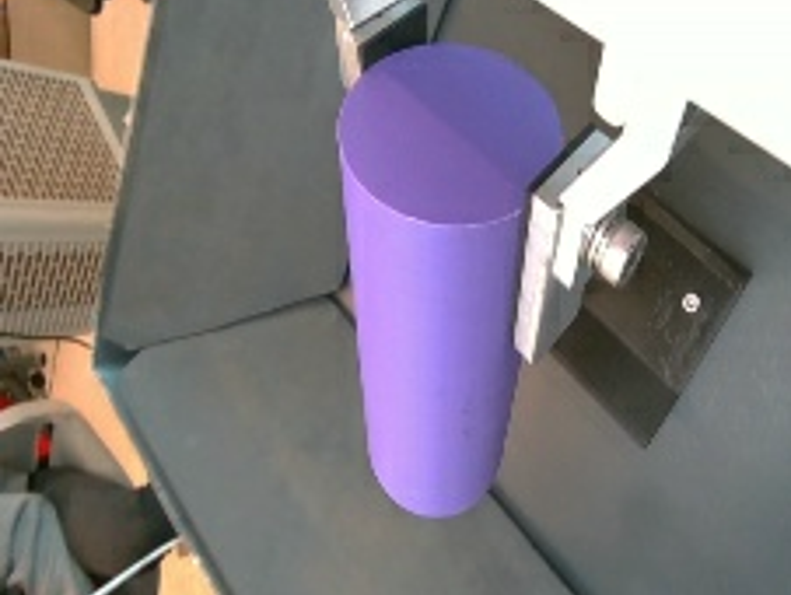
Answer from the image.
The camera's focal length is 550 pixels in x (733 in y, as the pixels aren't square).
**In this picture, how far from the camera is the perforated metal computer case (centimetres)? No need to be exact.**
136 cm.

